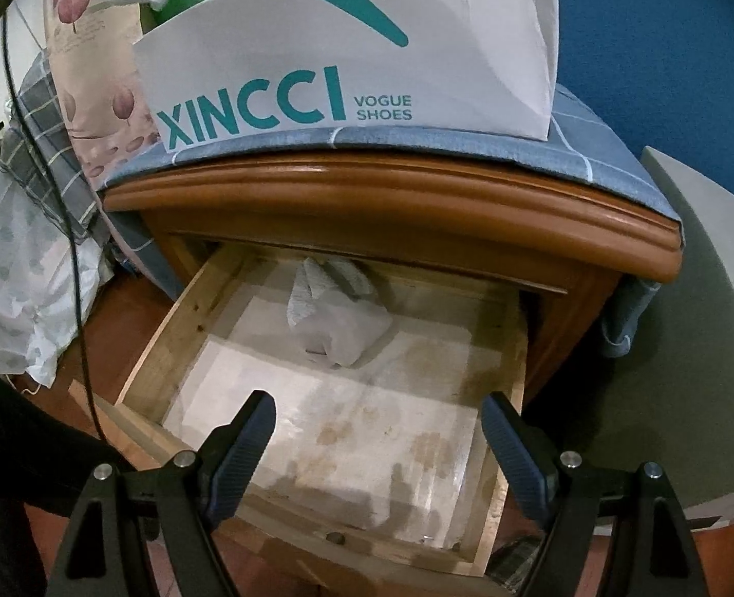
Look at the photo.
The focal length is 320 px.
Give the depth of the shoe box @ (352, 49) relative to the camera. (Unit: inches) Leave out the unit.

5.3

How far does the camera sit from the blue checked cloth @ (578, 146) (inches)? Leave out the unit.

5.7

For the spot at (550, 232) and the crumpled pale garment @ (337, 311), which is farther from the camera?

crumpled pale garment @ (337, 311)

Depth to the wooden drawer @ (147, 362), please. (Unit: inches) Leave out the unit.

10.8

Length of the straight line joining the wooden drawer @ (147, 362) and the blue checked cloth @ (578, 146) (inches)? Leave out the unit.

16.5

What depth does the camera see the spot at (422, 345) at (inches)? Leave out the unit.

12.7

